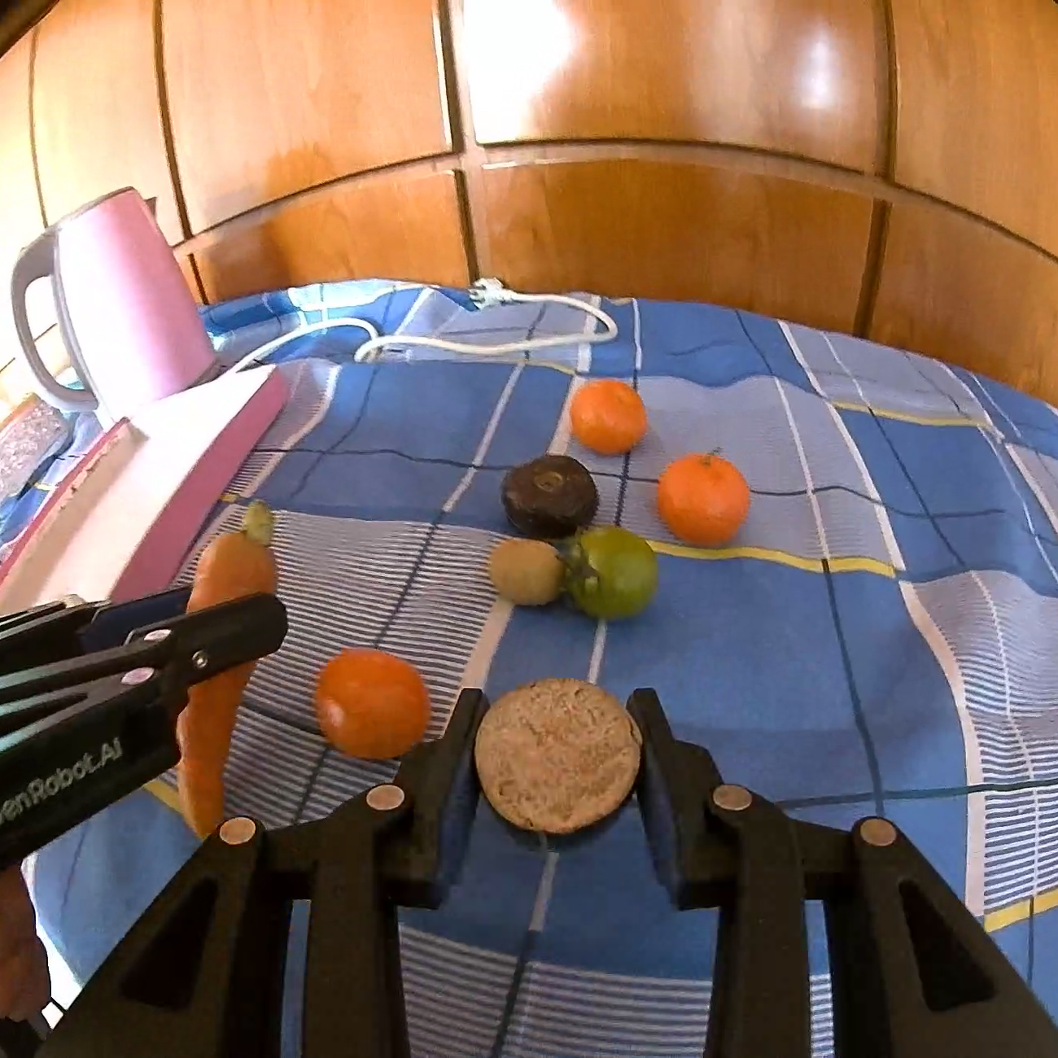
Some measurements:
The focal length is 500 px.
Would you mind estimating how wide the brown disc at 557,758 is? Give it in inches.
1.3
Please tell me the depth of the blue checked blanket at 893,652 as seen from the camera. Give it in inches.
6.0
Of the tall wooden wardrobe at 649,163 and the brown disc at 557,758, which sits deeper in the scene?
tall wooden wardrobe
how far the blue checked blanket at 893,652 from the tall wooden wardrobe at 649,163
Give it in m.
0.413
